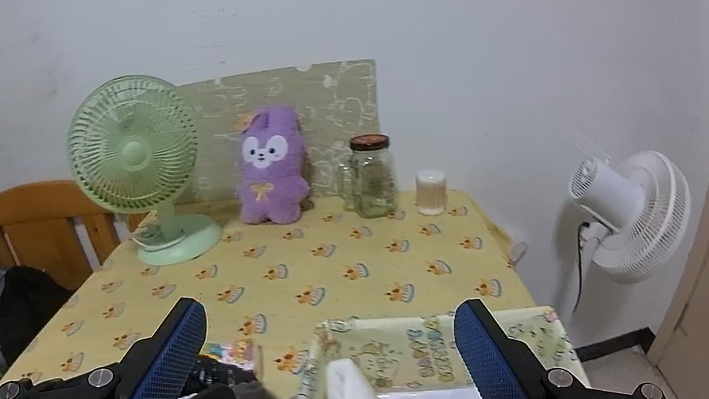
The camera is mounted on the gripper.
**Taking horizontal pixel position as a number rising toward the right, does the purple plush score higher than the green fan at (133, 140)?**
yes

**To move the green fan at (133, 140) onto the spot of the white fan at (637, 198) by the shortest path, which way does it go in the image, left or right?**
right

**If the robot grabbed at the view's centre and missed the white fan at (637, 198), on which side of the white fan at (637, 198) did that attempt land, right or left?**
left

